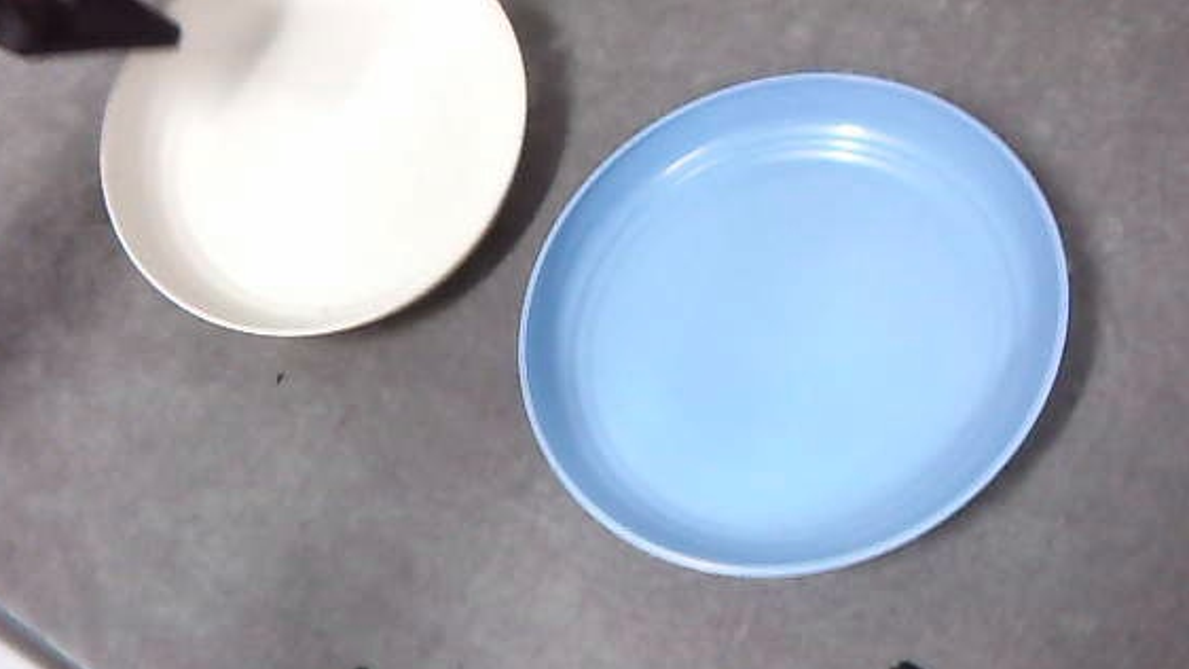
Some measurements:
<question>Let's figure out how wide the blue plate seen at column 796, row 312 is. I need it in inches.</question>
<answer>7.8 in.</answer>
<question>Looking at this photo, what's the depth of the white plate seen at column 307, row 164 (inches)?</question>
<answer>18.6 in.</answer>
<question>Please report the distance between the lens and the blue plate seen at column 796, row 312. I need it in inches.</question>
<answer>14.7 in.</answer>
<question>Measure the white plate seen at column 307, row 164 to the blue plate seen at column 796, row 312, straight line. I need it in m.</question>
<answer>0.261 m.</answer>
